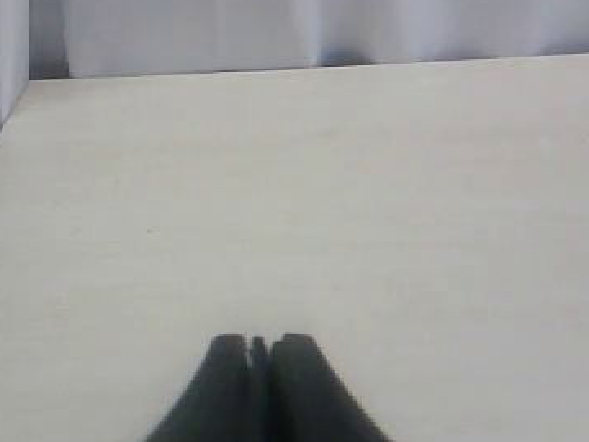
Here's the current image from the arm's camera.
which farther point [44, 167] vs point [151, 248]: Point [44, 167]
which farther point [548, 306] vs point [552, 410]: Point [548, 306]
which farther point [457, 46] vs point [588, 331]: Point [457, 46]
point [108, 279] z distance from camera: 451 mm
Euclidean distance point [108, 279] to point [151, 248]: 35 mm
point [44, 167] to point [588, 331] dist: 368 mm
